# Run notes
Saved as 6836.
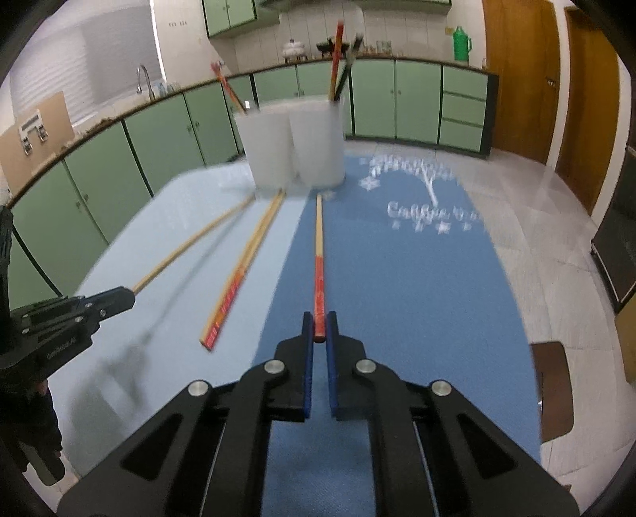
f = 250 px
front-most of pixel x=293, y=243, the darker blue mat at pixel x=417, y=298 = the darker blue mat at pixel x=417, y=298
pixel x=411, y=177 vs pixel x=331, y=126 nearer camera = pixel x=331, y=126
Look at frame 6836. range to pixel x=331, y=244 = 25.2 centimetres
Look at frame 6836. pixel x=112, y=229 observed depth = 104.7 centimetres
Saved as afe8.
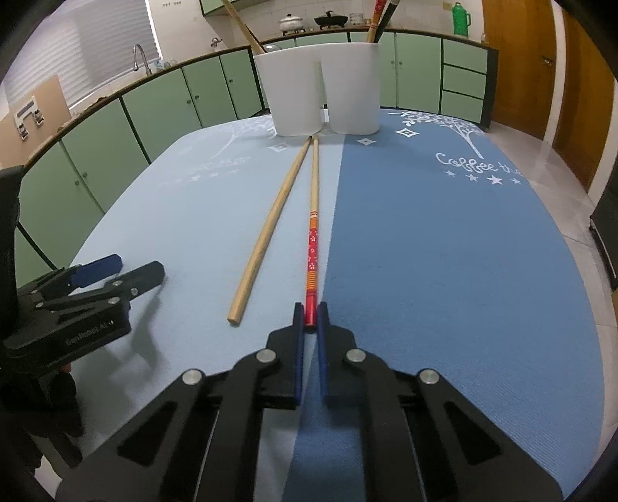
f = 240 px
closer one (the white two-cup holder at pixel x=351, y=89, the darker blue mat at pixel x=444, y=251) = the darker blue mat
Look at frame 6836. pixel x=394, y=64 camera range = 134.6 centimetres
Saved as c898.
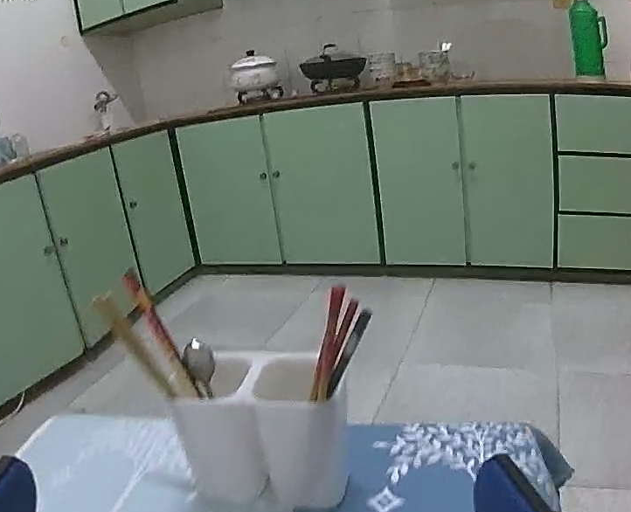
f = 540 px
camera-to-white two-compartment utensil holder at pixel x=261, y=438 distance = 42.1 centimetres
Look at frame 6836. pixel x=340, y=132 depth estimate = 28.6 centimetres
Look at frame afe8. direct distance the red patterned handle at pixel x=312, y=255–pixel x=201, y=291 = 8.0 centimetres
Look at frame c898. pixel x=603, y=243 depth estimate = 191.5 centimetres
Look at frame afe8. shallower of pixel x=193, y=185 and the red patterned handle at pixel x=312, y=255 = the red patterned handle at pixel x=312, y=255
